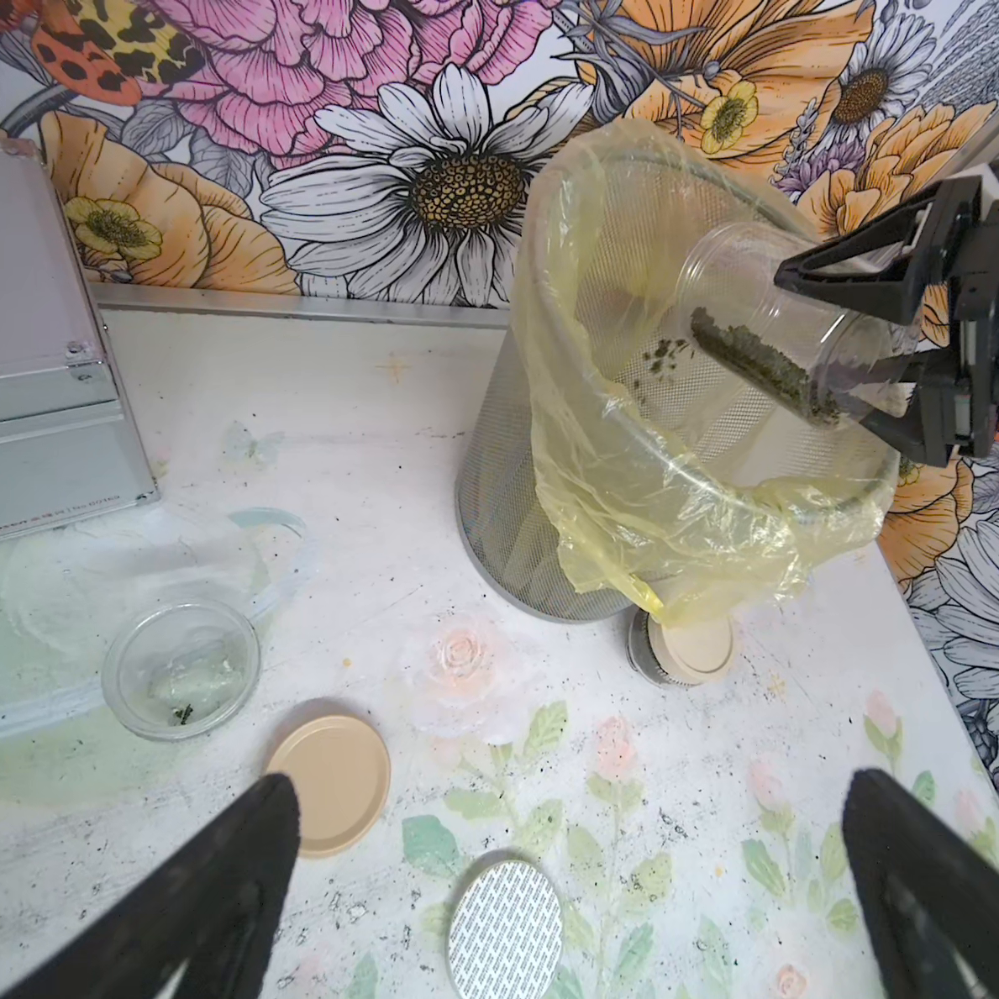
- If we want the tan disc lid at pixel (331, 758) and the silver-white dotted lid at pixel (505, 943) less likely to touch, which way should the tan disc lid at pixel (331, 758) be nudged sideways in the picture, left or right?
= left
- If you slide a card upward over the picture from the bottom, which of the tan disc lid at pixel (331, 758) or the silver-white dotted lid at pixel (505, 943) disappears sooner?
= the silver-white dotted lid
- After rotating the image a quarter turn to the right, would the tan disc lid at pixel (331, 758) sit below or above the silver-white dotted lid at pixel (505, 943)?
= above
